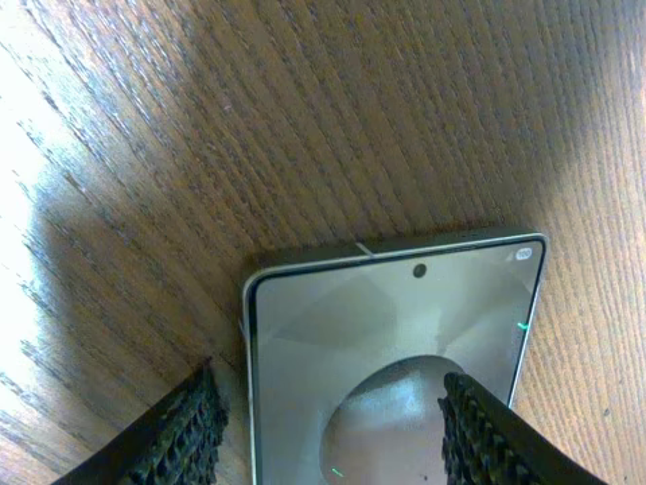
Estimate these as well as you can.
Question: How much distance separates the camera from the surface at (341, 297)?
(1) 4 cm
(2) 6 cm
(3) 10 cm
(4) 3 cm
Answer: 3

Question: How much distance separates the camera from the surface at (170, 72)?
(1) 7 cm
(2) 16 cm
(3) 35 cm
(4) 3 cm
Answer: 1

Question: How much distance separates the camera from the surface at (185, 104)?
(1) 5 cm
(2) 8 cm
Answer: 2

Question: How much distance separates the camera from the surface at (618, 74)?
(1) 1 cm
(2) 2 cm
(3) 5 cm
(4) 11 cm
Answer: 4

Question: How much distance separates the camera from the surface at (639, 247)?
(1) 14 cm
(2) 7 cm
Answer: 1

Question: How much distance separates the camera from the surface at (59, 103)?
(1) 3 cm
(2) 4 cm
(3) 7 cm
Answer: 3

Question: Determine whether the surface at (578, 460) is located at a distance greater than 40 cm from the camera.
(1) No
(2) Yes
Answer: 1

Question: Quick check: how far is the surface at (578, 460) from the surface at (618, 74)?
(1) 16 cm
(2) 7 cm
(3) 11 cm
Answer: 1

